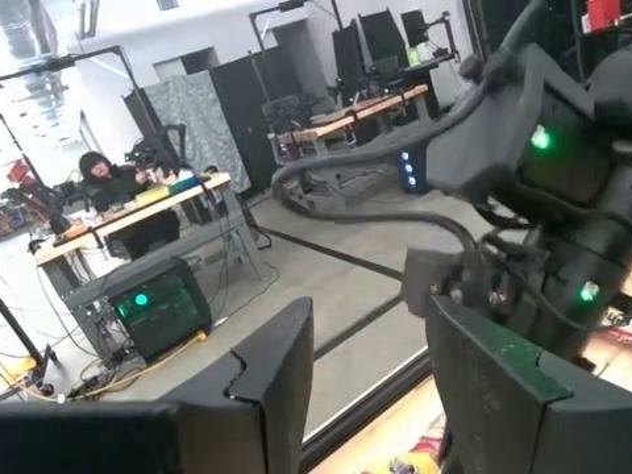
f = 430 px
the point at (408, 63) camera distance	4.32 metres.
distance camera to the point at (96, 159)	3.04 metres.
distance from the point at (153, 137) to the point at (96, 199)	0.78 metres.
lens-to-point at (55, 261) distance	2.73 metres.
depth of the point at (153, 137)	3.53 metres.
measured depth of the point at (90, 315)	2.74 metres.
